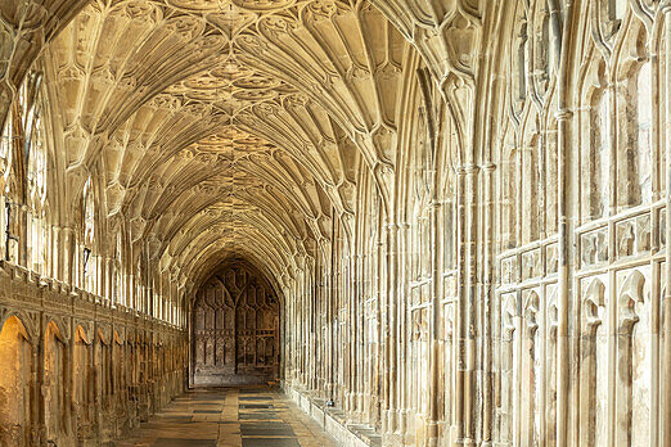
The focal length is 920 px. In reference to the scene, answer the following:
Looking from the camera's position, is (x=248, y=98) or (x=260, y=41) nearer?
(x=260, y=41)

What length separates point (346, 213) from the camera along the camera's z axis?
23869 millimetres

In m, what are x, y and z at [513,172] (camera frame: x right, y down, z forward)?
(2.02, -0.57, 10.97)

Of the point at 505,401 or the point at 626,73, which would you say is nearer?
the point at 626,73

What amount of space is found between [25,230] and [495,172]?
21.1 feet

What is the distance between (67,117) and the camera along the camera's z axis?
1689 centimetres

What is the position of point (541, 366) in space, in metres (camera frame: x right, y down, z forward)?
(1.97, 1.39, 9.06)

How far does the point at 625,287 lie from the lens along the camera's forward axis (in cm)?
693

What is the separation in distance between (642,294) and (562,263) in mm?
1432

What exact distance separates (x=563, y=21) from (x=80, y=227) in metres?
11.2

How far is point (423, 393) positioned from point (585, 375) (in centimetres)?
659

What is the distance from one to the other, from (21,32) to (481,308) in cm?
637

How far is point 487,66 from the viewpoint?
37.0 feet

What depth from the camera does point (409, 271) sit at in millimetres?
16835

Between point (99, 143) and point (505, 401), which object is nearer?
point (505, 401)

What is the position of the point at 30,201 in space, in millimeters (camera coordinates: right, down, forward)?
(-4837, -363, 14238)

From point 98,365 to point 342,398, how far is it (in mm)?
8730

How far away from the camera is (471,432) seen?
11026 millimetres

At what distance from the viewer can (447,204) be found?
1340 centimetres

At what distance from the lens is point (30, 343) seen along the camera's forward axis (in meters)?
11.7

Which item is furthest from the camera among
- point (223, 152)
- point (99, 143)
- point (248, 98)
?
point (223, 152)

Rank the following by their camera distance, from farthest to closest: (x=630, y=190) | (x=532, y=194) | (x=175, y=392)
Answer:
(x=175, y=392), (x=532, y=194), (x=630, y=190)

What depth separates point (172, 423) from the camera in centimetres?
2552
